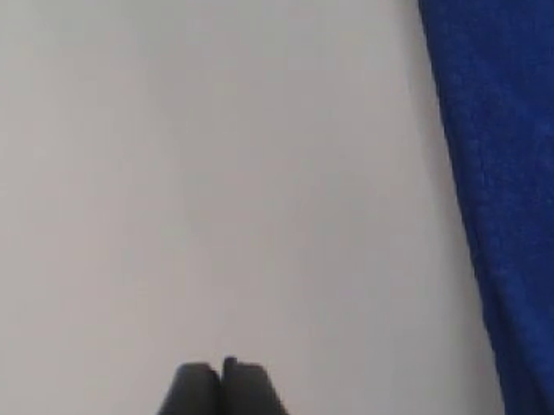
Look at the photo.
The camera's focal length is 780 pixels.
Input: Please tell me the depth of point (237, 318) as seen from the camera. (in metres) Answer in JSON.
Output: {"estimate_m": 0.203}
Input: Depth of point (183, 403) from the viewer (metres)? Answer in JSON.
Output: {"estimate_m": 0.099}
Input: What's the distance from my viewpoint to point (148, 317) (metres)? Answer in JSON.
Output: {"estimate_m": 0.193}
Input: What's the depth to point (93, 183) (metres)? Answer in JSON.
Output: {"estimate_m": 0.189}
Input: Let me know the depth of point (109, 102). (in metres) Answer in JSON.
Output: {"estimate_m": 0.192}
Input: Point (300, 65) is how far from point (148, 317) (metres)? Answer in JSON.
Output: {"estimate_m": 0.079}
